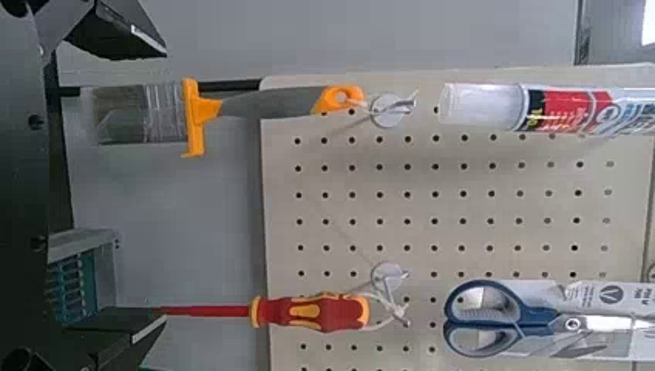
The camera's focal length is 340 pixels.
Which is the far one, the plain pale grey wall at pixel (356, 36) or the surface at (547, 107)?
The plain pale grey wall at pixel (356, 36), it's more distant.
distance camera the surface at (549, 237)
Estimated at 0.350 m.
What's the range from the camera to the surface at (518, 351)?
That's 0.277 m.
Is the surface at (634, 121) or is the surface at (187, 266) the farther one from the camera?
The surface at (187, 266).
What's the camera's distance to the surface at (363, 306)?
0.276 m from the camera.
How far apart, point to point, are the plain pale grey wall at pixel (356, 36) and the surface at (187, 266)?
About 0.339 m.
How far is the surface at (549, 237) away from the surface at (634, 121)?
Roughly 0.143 m in a straight line.
